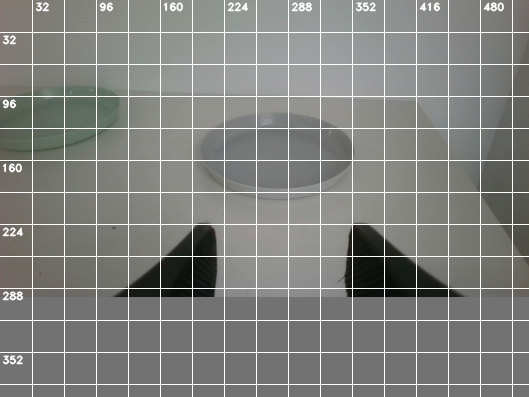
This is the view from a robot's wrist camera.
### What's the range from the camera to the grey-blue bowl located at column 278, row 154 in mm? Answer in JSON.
{"answer_mm": 470}

